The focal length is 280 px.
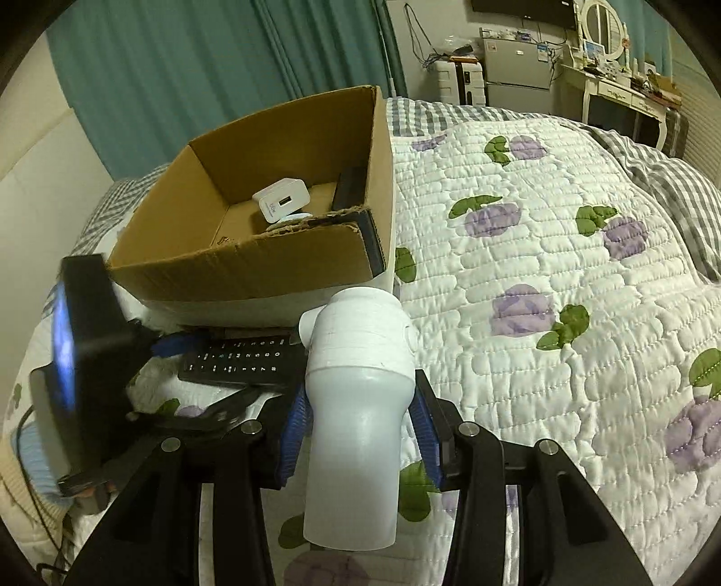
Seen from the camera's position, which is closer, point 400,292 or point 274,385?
point 274,385

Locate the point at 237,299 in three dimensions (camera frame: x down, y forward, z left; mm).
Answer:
(-3, 160, 76)

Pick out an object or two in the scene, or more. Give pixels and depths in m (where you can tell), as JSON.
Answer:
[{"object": "box", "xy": [270, 266], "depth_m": 0.133}, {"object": "white charger", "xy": [283, 199], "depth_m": 0.247}, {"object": "small fridge", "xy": [516, 72]}, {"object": "white dressing table", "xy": [619, 90]}]

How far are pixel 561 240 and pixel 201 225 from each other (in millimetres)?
351

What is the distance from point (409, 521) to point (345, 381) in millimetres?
103

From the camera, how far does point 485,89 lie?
1.113 m

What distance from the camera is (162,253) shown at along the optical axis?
216mm

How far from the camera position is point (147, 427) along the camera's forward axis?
0.381 ft

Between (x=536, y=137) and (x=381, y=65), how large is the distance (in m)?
1.945

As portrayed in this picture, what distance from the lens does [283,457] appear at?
0.066m

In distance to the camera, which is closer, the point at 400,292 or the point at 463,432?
the point at 463,432

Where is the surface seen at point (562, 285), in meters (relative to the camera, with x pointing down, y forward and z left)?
(-0.012, 0.151, -0.135)

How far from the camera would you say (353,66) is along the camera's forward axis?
1.463m

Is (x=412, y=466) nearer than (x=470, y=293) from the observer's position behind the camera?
Yes

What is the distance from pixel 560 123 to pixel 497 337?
29.5 centimetres

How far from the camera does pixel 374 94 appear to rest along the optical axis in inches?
7.69

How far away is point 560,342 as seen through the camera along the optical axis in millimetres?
134

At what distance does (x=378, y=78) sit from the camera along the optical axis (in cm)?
153.6
